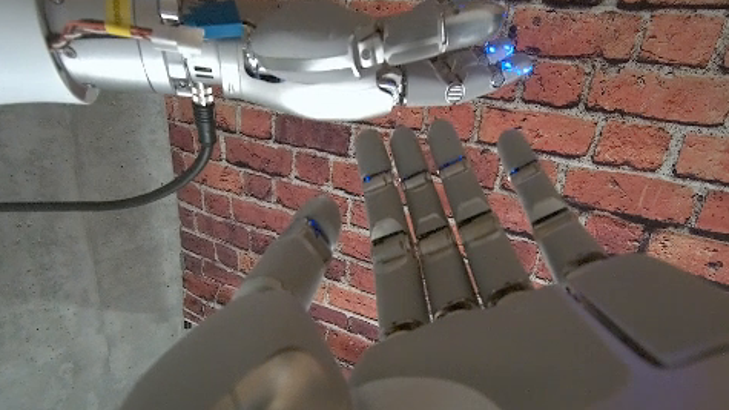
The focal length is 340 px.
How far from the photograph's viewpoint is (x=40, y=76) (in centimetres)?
19.1

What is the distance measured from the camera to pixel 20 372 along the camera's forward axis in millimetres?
870

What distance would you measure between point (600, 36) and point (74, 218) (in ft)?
3.777

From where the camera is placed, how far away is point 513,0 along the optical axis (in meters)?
0.532

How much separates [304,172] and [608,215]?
0.597m

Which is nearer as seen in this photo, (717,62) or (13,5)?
(13,5)

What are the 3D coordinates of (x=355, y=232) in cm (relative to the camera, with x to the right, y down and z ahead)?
(-1.6, 5.8, 75.2)

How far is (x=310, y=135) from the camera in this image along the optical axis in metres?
0.756

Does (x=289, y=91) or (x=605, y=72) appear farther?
(x=605, y=72)

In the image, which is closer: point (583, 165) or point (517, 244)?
point (583, 165)

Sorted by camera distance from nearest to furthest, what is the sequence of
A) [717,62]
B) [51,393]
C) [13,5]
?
[13,5] → [717,62] → [51,393]

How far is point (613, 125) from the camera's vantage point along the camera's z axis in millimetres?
491

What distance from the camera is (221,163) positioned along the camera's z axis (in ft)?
2.968

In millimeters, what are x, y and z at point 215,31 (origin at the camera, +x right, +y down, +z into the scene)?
(-73, -79, 188)

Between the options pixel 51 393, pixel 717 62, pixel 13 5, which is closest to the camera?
pixel 13 5

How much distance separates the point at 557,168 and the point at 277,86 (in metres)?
0.494

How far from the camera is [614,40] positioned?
0.475 m

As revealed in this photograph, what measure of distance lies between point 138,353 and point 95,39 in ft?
3.735

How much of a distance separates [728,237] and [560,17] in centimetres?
39.1

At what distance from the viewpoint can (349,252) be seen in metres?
0.772

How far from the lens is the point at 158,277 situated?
1.089 meters

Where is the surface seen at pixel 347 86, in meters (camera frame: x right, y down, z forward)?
(-0.009, -0.063, 0.210)

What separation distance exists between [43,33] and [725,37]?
2.242 ft
